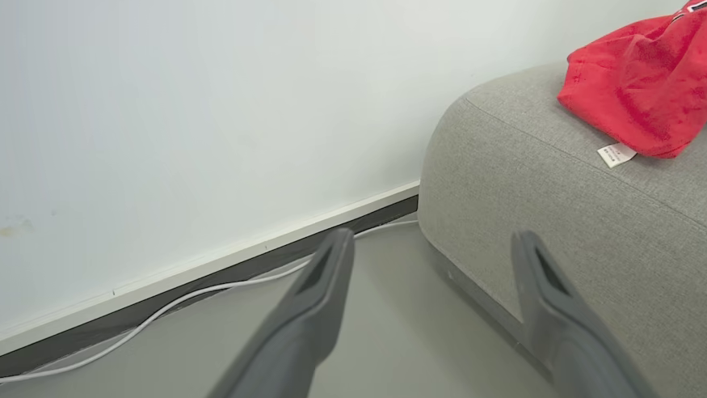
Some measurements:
Relative to the point at (645, 183), the point at (56, 69) is further back by 9.1 centimeters.
From the viewpoint of this photo, the point at (349, 369) is 49.3 centimeters away.
The camera is separated from the point at (677, 28) by 29.2 centimeters.
The camera is separated from the point at (441, 57) by 61.4 centimeters.
The point at (54, 202) is at a depth of 44.6 centimeters.
From where the picture was taken, the point at (190, 268) is about 55.9 centimeters away.
The vector from the point at (645, 183) to the point at (677, 28) has a length of 13.2 centimeters.
Straight-line distance, the point at (54, 202) to the point at (441, 57): 52.5 centimeters.
